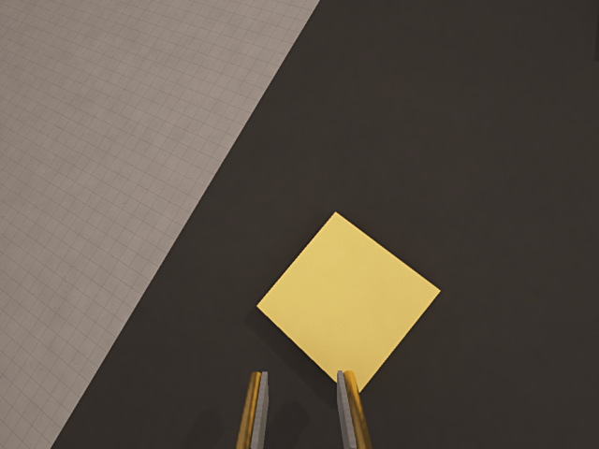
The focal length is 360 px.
Looking through the wrist camera, the vertical separation between the gripper's forward line and the tile is 2.0 cm up.
With respect to the gripper tips, the lateral displacement of the tile is 1.9 cm right.
The lateral shift required before the jaws line up with the point at 489,115 is 8.7 cm right.
Measured left/right from the fingertips, the point at 413,137 sits 5.4 cm right.
To point right at the point at 413,137, the image-frame shift for the gripper is up.
To aim the arm at the point at 532,60, jog it 10.9 cm right and 12.2 cm up.
